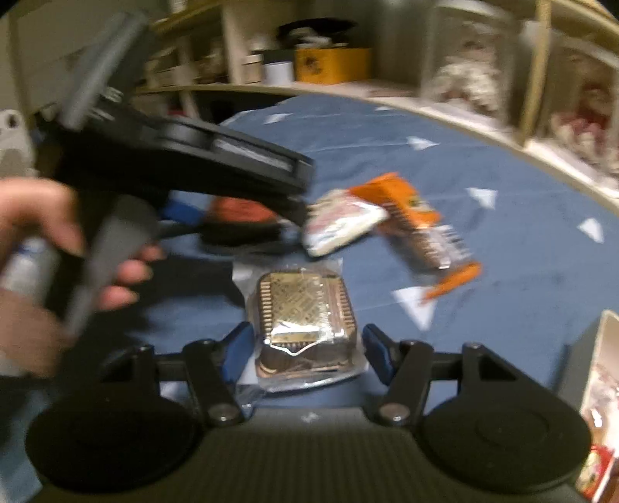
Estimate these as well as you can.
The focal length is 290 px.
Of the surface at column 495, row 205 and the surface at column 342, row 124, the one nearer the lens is the surface at column 495, row 205.
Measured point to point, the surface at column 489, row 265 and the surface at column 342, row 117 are 30.6 centimeters apart.
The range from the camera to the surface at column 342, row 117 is 39.6 centimeters.
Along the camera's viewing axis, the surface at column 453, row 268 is 20.1 centimeters out.
